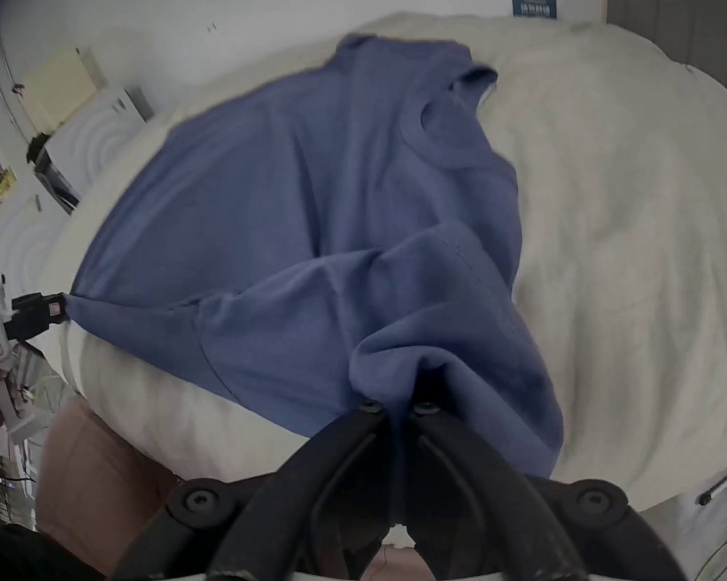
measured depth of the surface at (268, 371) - 0.142 meters.
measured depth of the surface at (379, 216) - 0.165 meters.
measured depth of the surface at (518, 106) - 0.191 meters.
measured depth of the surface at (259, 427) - 0.145 meters.
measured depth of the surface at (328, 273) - 0.142 meters.
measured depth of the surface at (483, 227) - 0.135 meters.
